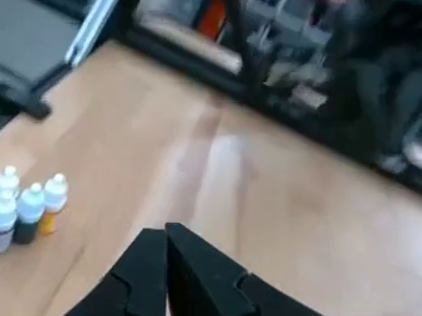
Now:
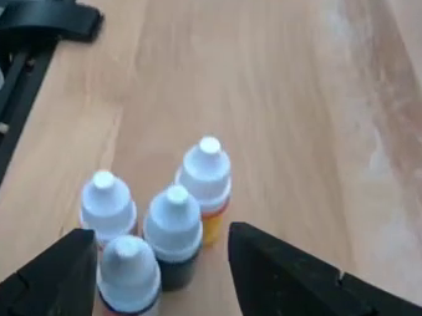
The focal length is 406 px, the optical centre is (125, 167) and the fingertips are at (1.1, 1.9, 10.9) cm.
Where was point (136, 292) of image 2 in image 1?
[2, 218]
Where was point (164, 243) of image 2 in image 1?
[24, 208]
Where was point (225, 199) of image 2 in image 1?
[60, 208]
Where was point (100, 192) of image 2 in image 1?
[5, 175]
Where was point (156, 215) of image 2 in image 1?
[24, 196]
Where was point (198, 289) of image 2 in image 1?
[32, 249]
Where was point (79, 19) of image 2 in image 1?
[38, 107]
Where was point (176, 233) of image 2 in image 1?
[30, 205]
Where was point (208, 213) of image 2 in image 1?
[49, 211]
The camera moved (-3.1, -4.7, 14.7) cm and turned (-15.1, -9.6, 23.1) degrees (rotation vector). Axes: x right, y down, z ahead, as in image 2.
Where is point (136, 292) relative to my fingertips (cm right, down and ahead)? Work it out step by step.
Same point in image 1: (2, 218)
Lens distortion: small
Corrected for the turn = (2, 218) rotated by (15.1, 9.6, -23.1) degrees = (80, 142)
Shift in y = 142 − 292 = -150 px
Pixels from centre = 142 − 167 = -25 px
Depth = (focal length × move down − pixels from centre × move ahead) ÷ shift = (406 × (-4.7) − (-25) × 14.7) ÷ (-150) = (-1908.2 − (-367.5)) ÷ (-150) = -1540.7 ÷ (-150) = 10.3 cm
Right of the camera = (x − centre x) × depth ÷ focal length = (136 − 125) × 10.3 ÷ 406 = 0.3 cm
Down from the camera = (y − centre y) × depth ÷ focal length = (292 − 167) × 10.3 ÷ 406 = 3.2 cm
From the fingertips = (right, down, depth) − fingertips = (0.3, 3.2, 10.3) − (1.1, 1.9, 10.9) = (-0.8, 1.3, -0.6) cm
If I closed now, would that point be between the fingertips? maybe
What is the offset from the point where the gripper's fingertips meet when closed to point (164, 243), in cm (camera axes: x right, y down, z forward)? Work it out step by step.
Same point in image 1: (24, 208)
Lens distortion: small
Corrected for the turn = (24, 208) rotated by (15.1, 9.6, -23.1) degrees = (95, 125)
Shift in y = 125 − 243 = -118 px
Pixels from centre = 125 − 167 = -42 px
Depth = (focal length × move down − pixels from centre × move ahead) ÷ shift = (406 × (-4.7) − (-42) × 14.7) ÷ (-118) = (-1908.2 − (-617.4)) ÷ (-118) = -1290.8 ÷ (-118) = 10.9 cm
Right of the camera = (x − centre x) × depth ÷ focal length = (164 − 125) × 10.9 ÷ 406 = 1.0 cm
Down from the camera = (y − centre y) × depth ÷ focal length = (243 − 167) × 10.9 ÷ 406 = 2.0 cm
From the fingertips = (right, down, depth) − fingertips = (1.0, 2.0, 10.9) − (1.1, 1.9, 10.9) = (-0.1, 0.1, 0.0) cm
If I closed now, would that point be between the fingertips? yes
